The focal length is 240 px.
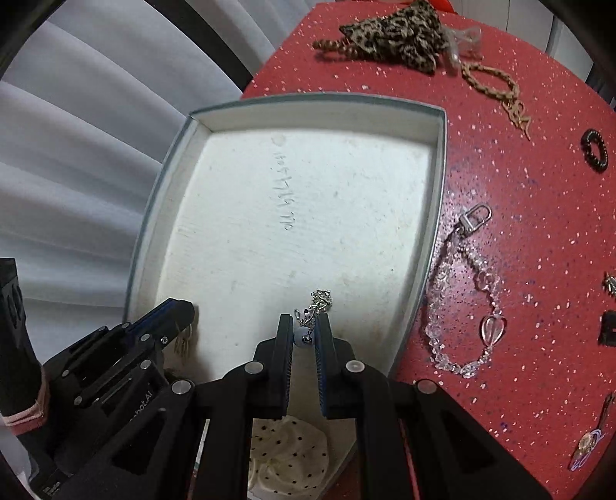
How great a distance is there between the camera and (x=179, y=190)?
0.193 meters

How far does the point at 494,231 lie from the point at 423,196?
0.053 meters

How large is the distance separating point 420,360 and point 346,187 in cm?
11.5

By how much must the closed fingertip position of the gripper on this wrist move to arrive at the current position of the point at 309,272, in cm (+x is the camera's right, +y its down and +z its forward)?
(0.4, -3.1, 1.5)

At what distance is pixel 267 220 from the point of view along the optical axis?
159 mm

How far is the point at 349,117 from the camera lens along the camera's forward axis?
5.28 inches

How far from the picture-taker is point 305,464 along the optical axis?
10.8 cm

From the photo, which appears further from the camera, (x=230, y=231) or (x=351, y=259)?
(x=230, y=231)

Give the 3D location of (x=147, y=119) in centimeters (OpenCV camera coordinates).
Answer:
(-22.5, -20.8, 24.3)

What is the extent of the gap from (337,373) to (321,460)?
0.099 meters

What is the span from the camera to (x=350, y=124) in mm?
140

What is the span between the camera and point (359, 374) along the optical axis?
0.231 ft

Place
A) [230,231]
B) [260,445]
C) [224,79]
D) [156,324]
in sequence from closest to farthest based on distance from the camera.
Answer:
1. [260,445]
2. [156,324]
3. [230,231]
4. [224,79]

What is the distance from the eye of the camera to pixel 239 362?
153mm

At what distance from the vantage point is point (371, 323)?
128 mm

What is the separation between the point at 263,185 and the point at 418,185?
10.7 cm

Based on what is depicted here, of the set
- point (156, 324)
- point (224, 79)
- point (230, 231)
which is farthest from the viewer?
point (224, 79)

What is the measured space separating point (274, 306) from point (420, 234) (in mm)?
100

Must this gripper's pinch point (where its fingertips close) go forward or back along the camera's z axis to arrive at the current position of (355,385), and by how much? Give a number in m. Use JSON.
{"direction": "back", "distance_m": 0.061}

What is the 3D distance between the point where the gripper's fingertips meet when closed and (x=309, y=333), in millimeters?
10

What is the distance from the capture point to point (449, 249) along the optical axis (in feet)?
0.392

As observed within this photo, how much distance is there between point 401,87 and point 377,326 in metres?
0.183

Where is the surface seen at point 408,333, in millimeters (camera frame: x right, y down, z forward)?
(47, 31, 94)

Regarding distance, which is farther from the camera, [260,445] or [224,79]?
[224,79]

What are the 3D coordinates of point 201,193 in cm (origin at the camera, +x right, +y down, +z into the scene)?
(-8.8, -6.1, 18.9)

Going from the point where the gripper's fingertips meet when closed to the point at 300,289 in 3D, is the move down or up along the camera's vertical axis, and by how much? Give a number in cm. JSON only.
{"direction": "up", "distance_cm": 2.0}
